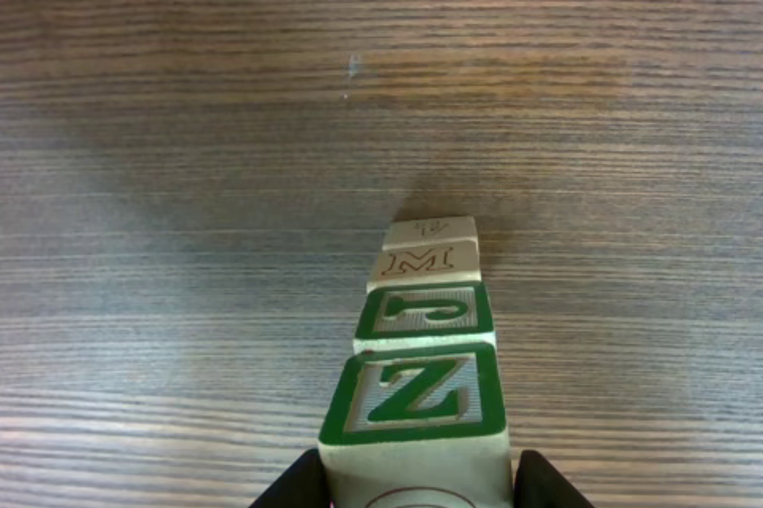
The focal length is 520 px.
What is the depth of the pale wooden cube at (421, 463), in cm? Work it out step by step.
Real span ~ 2.8 cm
Opposite edges: (327, 471), (508, 456)
Span in the image = sqrt((508 - 327)**2 + (471 - 456)**2) = 182 px
Depth = focal length * real span / span in the image = 520 * 2.8 / 182 = 8.0 cm
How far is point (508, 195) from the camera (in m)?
0.18
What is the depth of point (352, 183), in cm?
18.5
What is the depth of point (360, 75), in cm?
17.1
